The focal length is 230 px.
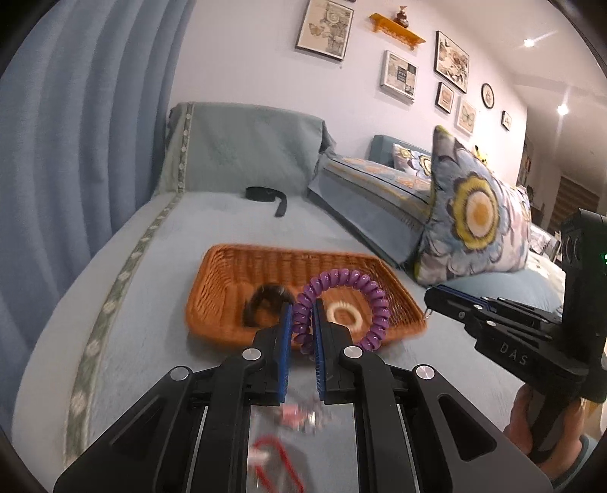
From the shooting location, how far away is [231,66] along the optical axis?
3.023 feet

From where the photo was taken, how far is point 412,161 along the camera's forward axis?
1208 mm

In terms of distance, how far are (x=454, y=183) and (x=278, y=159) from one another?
2.773ft

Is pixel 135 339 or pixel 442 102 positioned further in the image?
pixel 442 102

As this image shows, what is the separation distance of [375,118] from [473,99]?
1259mm

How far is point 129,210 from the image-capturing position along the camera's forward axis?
658 millimetres

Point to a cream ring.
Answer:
[345, 314]

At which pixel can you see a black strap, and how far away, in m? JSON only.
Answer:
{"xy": [265, 195], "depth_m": 0.985}

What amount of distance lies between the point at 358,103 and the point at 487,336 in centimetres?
151.0

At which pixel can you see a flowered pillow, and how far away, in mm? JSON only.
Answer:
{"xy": [474, 216], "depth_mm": 424}

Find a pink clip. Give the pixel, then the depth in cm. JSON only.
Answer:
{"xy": [296, 411], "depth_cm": 18.9}

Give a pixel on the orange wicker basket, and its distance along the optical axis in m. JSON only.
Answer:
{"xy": [220, 265], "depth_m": 0.346}

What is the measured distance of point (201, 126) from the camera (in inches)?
35.94

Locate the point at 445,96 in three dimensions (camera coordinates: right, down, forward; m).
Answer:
(1.153, -1.252, 1.307)

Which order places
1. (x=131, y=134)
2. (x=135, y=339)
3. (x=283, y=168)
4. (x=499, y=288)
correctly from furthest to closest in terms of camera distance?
(x=283, y=168)
(x=131, y=134)
(x=499, y=288)
(x=135, y=339)

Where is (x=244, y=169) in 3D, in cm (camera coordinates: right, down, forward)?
(-27.6, -38.2, 102.8)

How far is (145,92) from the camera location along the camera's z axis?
616 mm

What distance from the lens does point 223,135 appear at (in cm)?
95.8

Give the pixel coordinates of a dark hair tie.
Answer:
[265,303]

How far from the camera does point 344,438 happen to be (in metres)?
0.172

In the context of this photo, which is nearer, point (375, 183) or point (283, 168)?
point (375, 183)

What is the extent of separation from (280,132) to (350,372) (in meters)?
1.166

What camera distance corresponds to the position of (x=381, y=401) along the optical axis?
50 millimetres
